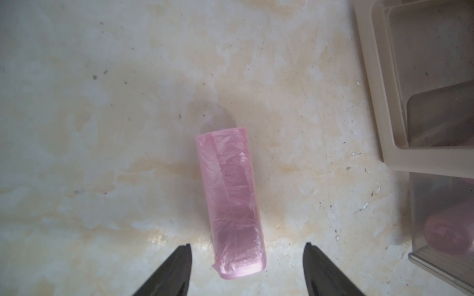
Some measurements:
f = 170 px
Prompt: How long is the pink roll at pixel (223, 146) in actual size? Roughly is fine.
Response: 4 in

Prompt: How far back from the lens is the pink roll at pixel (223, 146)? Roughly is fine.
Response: 4 in

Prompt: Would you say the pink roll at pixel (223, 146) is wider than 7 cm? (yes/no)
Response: No

